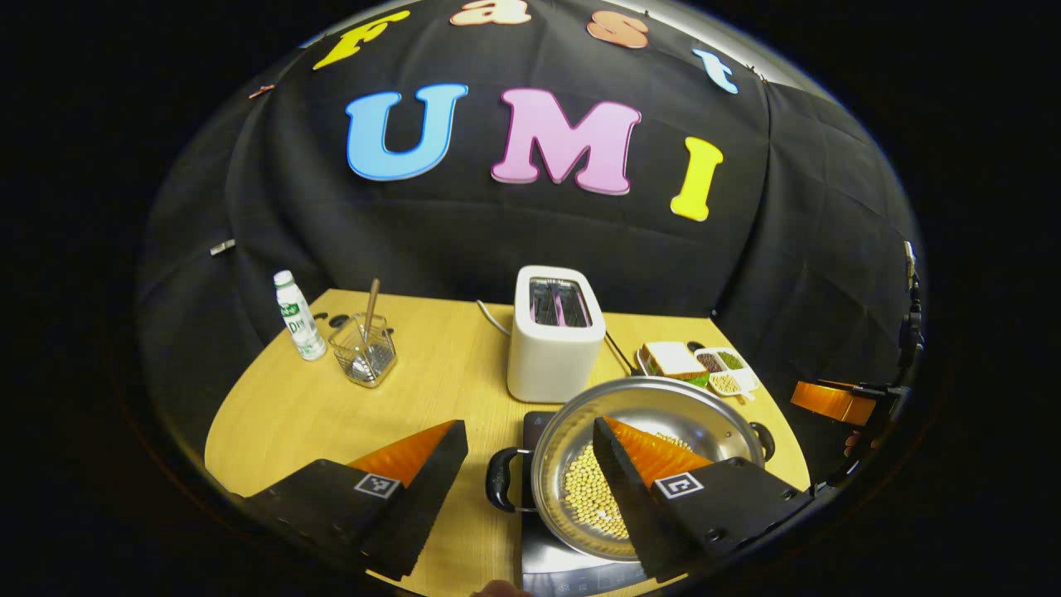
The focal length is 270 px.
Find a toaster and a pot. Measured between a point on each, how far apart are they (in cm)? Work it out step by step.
Toaster: at (561, 322), depth ~ 37.4 cm
Pot: at (657, 403), depth ~ 29.0 cm
Gap in the image plane ~ 16.2 cm
Depth gap = 37.4 - 29.0 = 8.4 cm
Distance = sqrt(gap in the image plane**2 + depth gap**2) = sqrt(16.2**2 + 8.4**2) = 18.2 cm
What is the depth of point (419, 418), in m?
0.352
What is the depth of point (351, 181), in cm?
52.4
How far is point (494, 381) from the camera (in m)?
0.452
